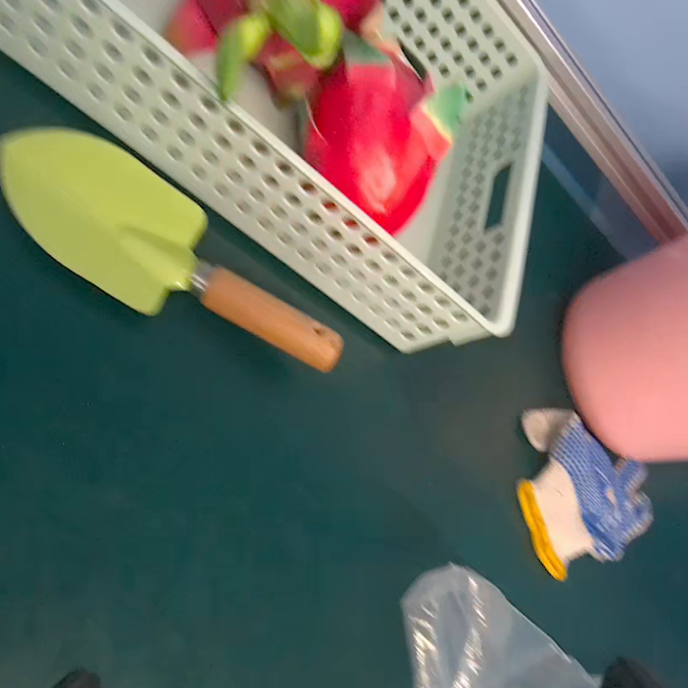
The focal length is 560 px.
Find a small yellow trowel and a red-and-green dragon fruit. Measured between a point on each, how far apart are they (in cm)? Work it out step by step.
Small yellow trowel: at (97, 207), depth ~ 27.8 cm
Red-and-green dragon fruit: at (383, 123), depth ~ 31.8 cm
Offset in the image plane ~ 15.3 cm
Depth offset = 31.8 - 27.8 = 4.0 cm
Distance = sqrt(offset in the image plane**2 + depth offset**2) = sqrt(15.3**2 + 4.0**2) = 15.8 cm
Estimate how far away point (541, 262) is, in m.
0.525
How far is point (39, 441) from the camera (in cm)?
24.9
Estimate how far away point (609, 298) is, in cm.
45.5
